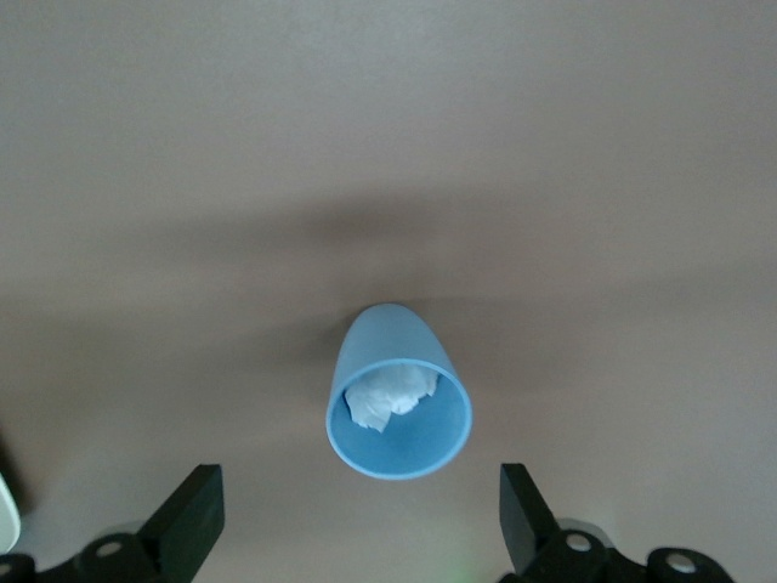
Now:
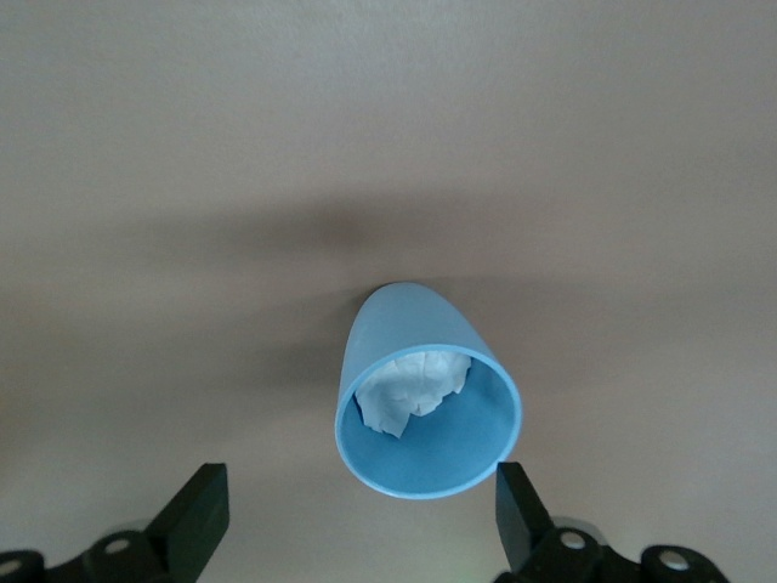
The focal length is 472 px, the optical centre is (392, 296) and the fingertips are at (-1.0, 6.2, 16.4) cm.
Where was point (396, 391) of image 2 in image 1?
[379, 394]
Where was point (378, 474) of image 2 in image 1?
[362, 459]
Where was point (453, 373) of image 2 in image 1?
[426, 379]
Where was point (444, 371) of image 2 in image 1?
[419, 377]
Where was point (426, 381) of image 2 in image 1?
[404, 386]
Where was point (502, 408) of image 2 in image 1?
[458, 408]
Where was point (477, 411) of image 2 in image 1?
[442, 411]
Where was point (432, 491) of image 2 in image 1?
[405, 472]
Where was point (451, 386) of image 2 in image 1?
[424, 390]
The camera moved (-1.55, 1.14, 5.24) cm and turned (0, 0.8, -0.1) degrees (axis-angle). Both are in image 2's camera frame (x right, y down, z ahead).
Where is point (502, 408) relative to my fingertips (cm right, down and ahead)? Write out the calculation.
Same point in image 1: (458, 408)
Lens distortion: small
Corrected for the turn = (458, 408) rotated by (0, -0.8, 0.1) degrees = (451, 408)
Disparity in x = 451 − 502 = -51 px
Pixels from centre = 451 − 392 = 59 px
Depth = (focal length × move right − pixels from centre × move ahead) / disparity = (472 × (-1.55) − 59 × 5.24) / (-51) = (-731.6 − 309.16) / (-51) = -1040.76 / (-51) = 20.4 cm
Right of the camera = (x − centre x) × depth / focal length = (502 − 392) × 20.4 / 472 = 4.8 cm
Down from the camera = (y − centre y) × depth / focal length = (408 − 296) × 20.4 / 472 = 4.8 cm
From the fingertips = (right, down, depth) − fingertips = (4.8, 4.8, 20.4) − (-1.0, 6.2, 16.4) = (5.8, -1.4, 4.0) cm
Between the fingers? no
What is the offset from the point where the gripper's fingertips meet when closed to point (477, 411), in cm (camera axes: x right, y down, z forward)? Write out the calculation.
Same point in image 1: (442, 411)
Lens distortion: small
Corrected for the turn = (442, 411) rotated by (0, -0.8, 0.1) degrees = (435, 411)
Disparity in x = 435 − 477 = -42 px
Pixels from centre = 435 − 392 = 43 px
Depth = (focal length × move right − pixels from centre × move ahead) / disparity = (472 × (-1.55) − 43 × 5.24) / (-42) = (-731.6 − 225.32) / (-42) = -956.92 / (-42) = 22.8 cm
Right of the camera = (x − centre x) × depth / focal length = (477 − 392) × 22.8 / 472 = 4.1 cm
Down from the camera = (y − centre y) × depth / focal length = (411 − 296) × 22.8 / 472 = 5.6 cm
From the fingertips = (right, down, depth) − fingertips = (4.1, 5.6, 22.8) − (-1.0, 6.2, 16.4) = (5.1, -0.6, 6.4) cm
Between the fingers? no
